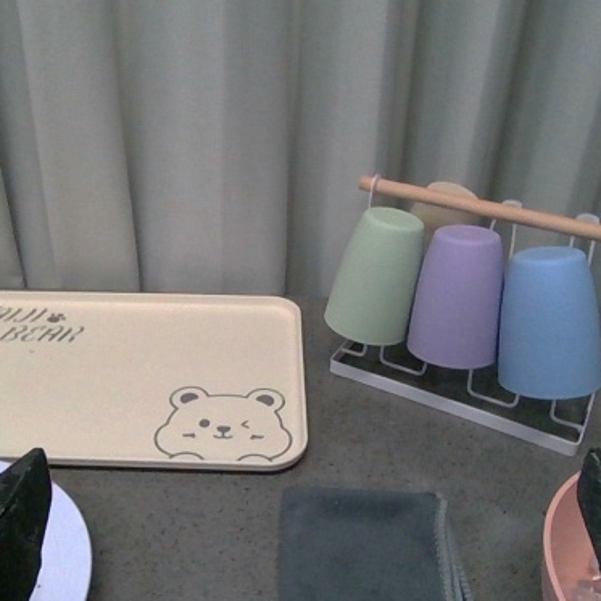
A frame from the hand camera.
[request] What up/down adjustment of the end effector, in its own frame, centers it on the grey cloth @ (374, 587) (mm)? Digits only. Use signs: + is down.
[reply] 288
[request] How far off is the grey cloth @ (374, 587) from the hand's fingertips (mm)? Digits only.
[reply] 357
